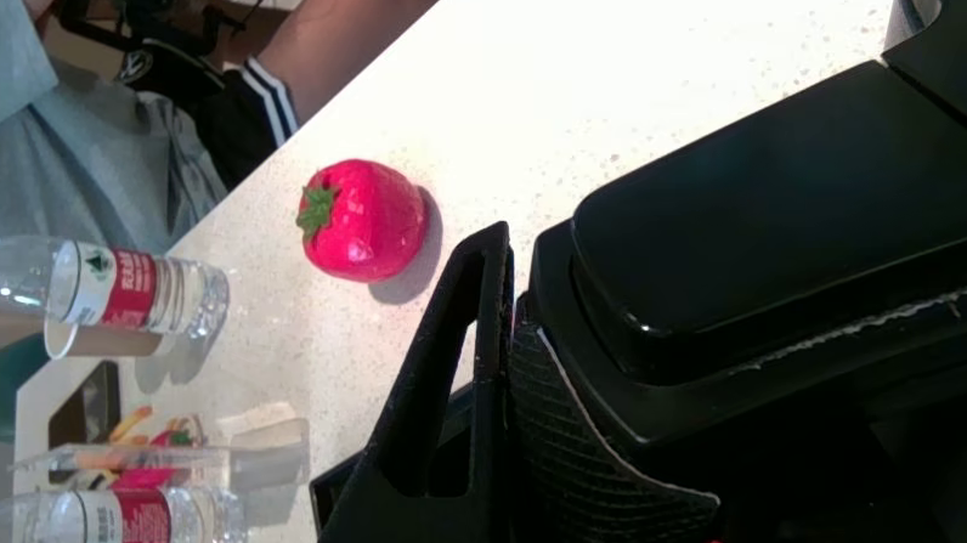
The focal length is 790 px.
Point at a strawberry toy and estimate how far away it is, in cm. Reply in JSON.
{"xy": [363, 203], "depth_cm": 45.5}
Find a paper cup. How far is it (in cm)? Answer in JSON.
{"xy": [72, 340], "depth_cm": 65.3}
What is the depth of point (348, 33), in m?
1.021
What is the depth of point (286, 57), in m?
1.034
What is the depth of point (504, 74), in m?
0.468
